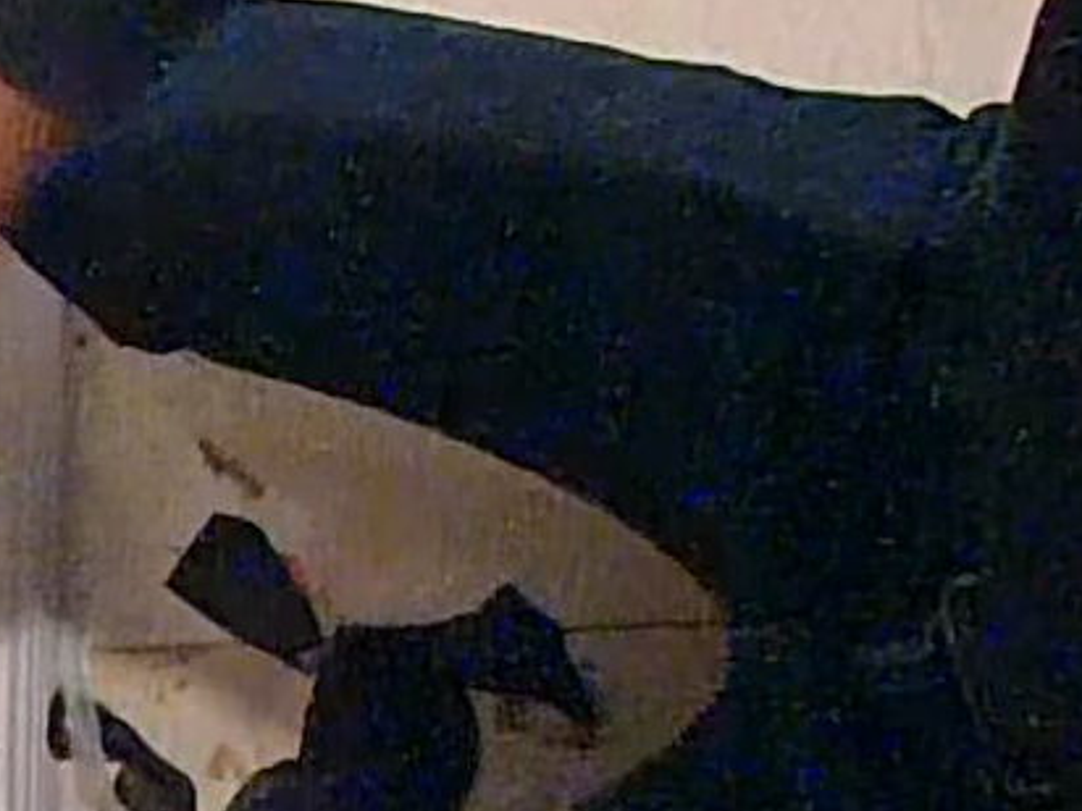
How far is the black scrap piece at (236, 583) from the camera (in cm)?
90.7
